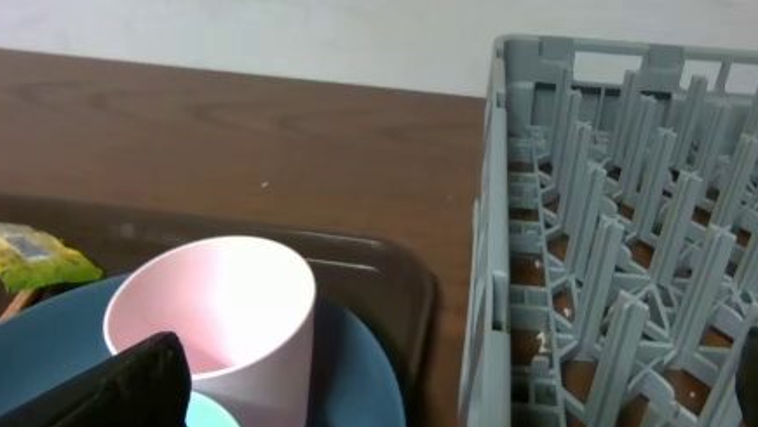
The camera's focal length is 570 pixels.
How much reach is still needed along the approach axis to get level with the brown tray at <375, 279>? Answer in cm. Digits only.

22.3

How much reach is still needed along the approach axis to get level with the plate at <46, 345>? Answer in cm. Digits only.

12.3

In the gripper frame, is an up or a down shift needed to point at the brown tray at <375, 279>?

down

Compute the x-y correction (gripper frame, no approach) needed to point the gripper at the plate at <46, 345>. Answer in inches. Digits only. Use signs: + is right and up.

-7.2, -4.1

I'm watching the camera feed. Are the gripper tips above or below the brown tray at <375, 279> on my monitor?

Below.

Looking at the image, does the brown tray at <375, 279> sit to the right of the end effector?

No.

